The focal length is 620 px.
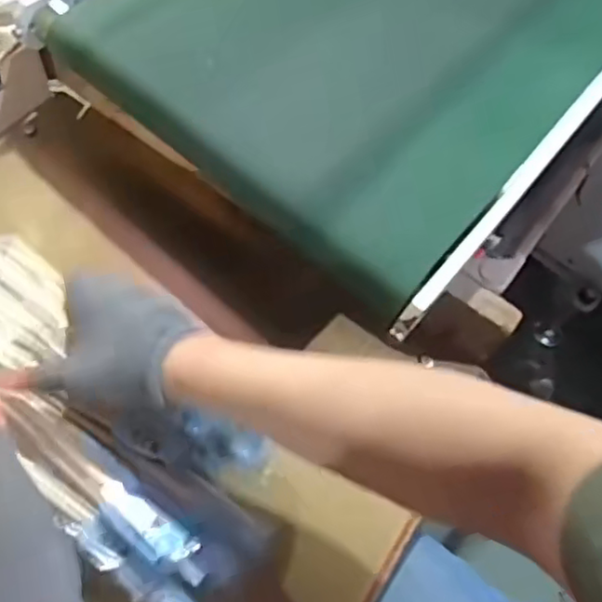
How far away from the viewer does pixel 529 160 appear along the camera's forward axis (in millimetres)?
497

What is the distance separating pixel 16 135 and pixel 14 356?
24.8cm

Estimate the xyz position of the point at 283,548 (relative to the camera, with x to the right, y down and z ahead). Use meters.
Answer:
(-0.014, 0.165, 0.447)

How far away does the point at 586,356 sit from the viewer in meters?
1.13

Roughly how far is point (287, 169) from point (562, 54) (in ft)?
0.88

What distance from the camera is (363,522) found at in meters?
0.48

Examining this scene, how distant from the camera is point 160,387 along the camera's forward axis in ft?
1.25

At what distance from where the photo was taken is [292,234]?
1.544 ft

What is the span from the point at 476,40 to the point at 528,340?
2.236 feet

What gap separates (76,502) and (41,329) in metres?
0.12

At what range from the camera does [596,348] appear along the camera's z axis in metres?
1.11

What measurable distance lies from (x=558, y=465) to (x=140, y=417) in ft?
0.87

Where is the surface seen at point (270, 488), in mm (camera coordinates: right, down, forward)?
(-24, 133, 471)

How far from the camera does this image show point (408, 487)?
13.49 inches

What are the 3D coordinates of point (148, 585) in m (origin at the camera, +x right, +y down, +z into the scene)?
(-0.097, 0.175, 0.407)

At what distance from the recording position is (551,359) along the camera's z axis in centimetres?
111.5

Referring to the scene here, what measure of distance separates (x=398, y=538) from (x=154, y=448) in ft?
0.61

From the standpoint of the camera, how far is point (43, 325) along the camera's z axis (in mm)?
439
